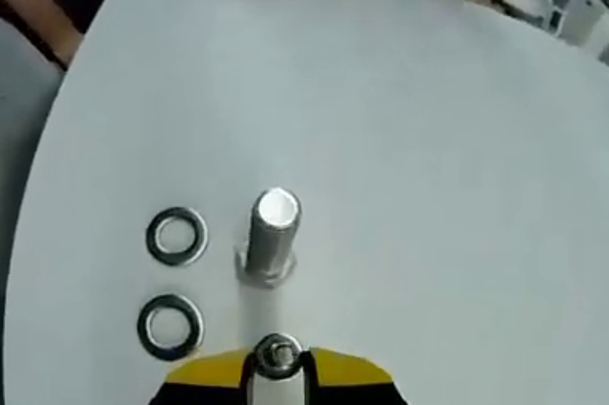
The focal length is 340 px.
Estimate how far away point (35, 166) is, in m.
0.203
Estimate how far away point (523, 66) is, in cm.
34.2
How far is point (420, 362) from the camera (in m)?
0.161
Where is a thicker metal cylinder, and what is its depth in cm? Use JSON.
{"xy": [278, 209], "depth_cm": 12.6}
